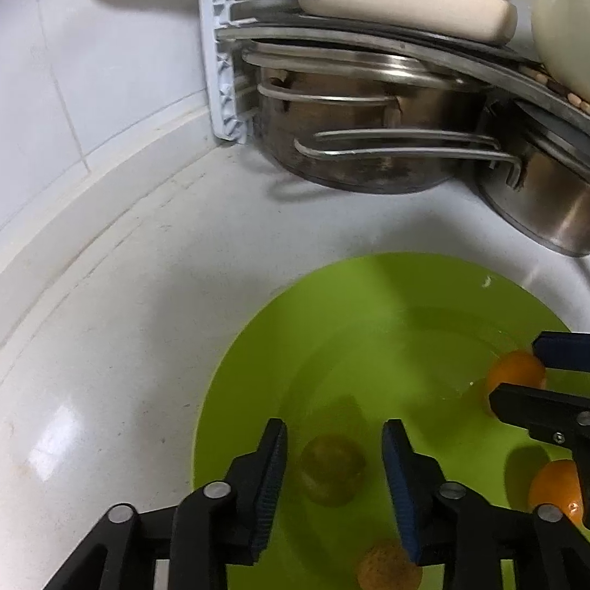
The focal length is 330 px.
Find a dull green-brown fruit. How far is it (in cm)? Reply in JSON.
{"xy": [331, 468], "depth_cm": 12.2}
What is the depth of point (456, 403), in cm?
16.0
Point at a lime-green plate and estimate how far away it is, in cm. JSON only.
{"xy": [382, 302], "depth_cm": 17.7}
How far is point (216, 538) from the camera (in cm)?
6.2
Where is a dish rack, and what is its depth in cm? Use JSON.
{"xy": [231, 84], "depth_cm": 20.9}
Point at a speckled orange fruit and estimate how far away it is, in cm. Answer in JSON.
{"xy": [389, 571], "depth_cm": 10.1}
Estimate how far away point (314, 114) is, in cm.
18.2
